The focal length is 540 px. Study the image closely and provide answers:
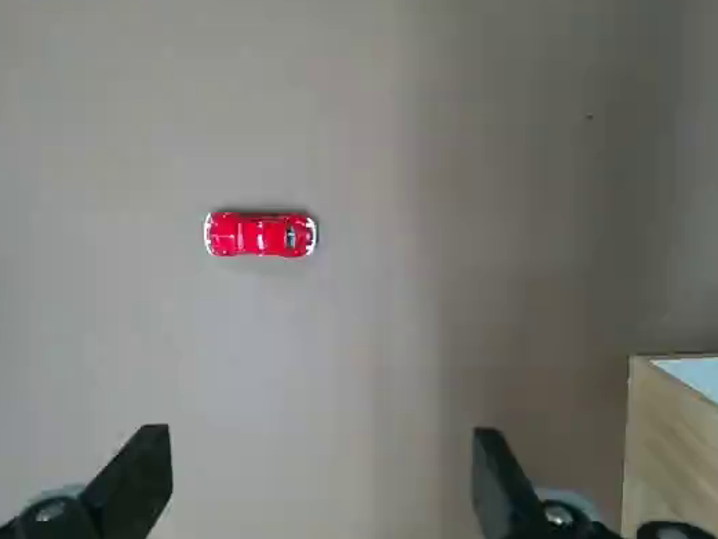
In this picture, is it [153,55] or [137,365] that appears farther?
[137,365]

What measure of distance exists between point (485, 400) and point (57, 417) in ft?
1.616

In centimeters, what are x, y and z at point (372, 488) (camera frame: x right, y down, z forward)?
(1.6, 25.6, 62.5)

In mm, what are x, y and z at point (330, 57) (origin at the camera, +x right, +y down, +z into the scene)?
(-30, -217, 544)

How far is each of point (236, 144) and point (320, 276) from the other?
0.545 feet

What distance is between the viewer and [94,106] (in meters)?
0.552

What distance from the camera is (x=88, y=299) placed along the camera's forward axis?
587 mm

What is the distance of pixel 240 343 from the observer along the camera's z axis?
59.6 centimetres

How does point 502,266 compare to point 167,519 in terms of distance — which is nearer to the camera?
point 502,266

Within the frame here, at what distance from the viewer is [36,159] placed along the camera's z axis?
0.561 metres

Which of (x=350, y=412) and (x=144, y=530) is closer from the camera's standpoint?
(x=144, y=530)

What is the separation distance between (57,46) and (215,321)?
0.331 m

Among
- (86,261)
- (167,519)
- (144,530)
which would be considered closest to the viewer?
(144,530)

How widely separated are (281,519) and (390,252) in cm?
34.2

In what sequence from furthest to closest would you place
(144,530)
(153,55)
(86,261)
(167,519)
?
(167,519)
(86,261)
(153,55)
(144,530)

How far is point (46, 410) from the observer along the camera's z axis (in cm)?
60.9

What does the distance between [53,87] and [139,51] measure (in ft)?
0.329

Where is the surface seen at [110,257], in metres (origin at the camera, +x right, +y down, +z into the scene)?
(-0.272, -0.014, 0.579)

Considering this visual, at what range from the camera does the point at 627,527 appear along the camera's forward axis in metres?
0.618

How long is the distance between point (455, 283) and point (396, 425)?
0.177m

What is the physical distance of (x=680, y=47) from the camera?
1.778 ft

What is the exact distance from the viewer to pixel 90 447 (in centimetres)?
61.7

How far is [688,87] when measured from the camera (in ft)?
1.801
